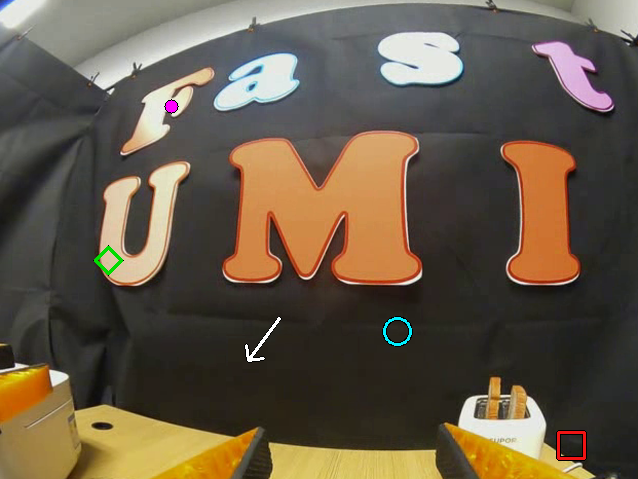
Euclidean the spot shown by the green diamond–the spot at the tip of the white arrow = 0.51 meters.
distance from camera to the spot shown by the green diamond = 0.78 meters.
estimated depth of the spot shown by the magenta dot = 0.88 meters.
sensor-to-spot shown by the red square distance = 0.42 meters.
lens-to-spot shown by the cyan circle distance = 0.58 meters.
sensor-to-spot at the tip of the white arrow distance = 0.64 meters.
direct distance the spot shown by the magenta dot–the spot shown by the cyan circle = 0.95 meters.
